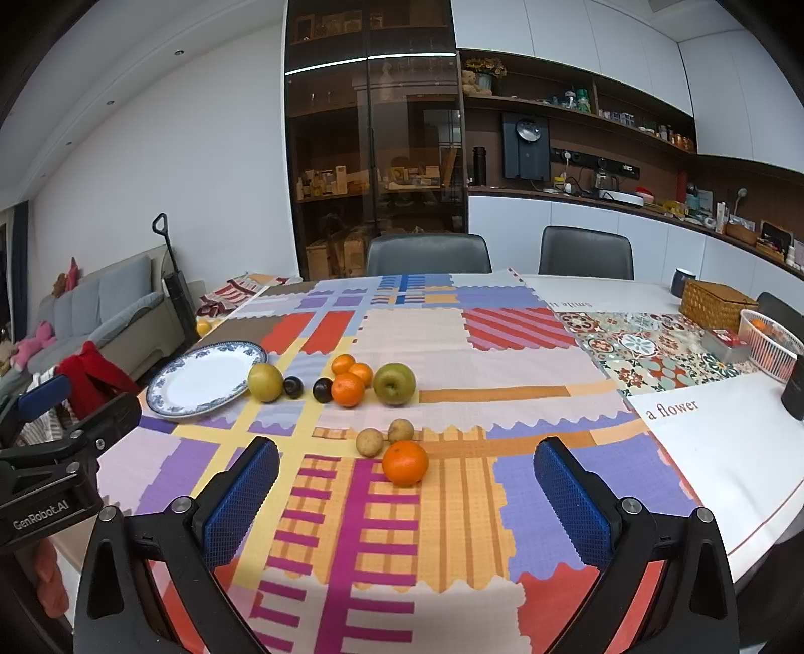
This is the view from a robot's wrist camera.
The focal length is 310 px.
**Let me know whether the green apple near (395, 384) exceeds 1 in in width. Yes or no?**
Yes

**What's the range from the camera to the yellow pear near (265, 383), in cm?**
About 35.3 cm from the camera.

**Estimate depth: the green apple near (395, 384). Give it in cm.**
The depth is 34.1 cm.

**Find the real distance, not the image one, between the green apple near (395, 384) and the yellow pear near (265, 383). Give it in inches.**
I get 6.4 in.

